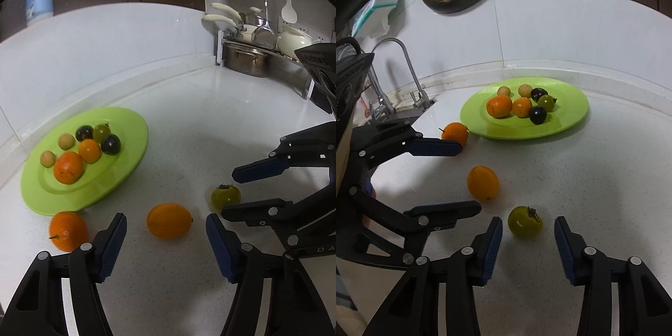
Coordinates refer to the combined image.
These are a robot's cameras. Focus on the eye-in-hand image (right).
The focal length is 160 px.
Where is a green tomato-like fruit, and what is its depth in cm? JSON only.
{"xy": [525, 221], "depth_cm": 12.3}
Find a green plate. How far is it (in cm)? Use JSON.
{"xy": [572, 114], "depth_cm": 21.6}
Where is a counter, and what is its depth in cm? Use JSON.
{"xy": [629, 181], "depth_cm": 16.2}
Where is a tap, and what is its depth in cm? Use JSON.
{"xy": [422, 98], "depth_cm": 32.5}
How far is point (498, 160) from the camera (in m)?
0.194
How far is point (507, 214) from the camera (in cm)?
15.2
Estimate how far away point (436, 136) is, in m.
0.242
